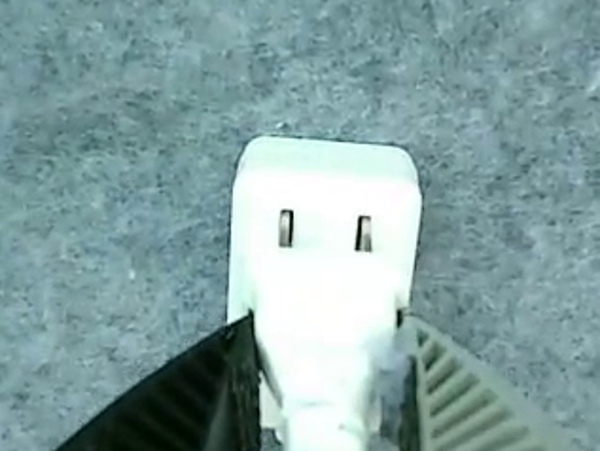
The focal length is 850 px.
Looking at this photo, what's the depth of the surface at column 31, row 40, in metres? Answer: 0.096 metres
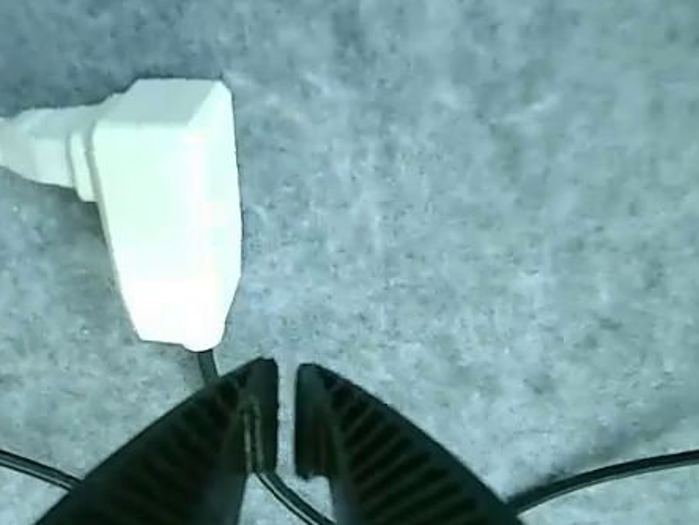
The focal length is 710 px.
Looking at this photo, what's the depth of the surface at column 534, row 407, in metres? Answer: 0.183 metres
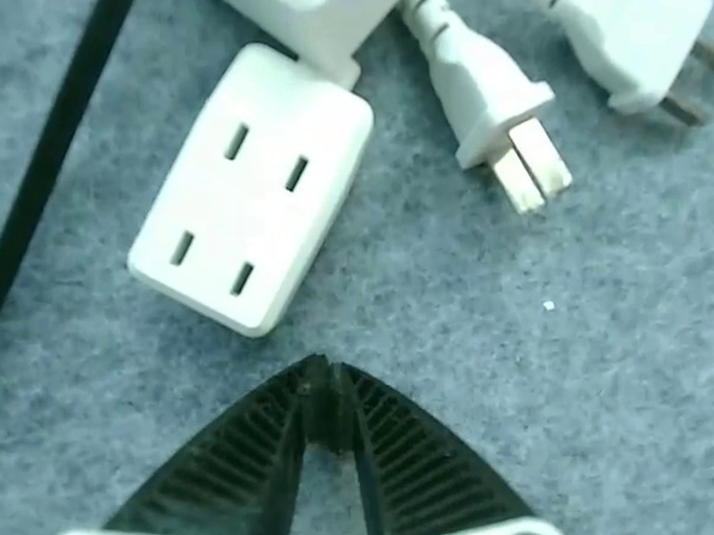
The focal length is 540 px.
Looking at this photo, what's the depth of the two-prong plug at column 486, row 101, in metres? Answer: 0.102 metres
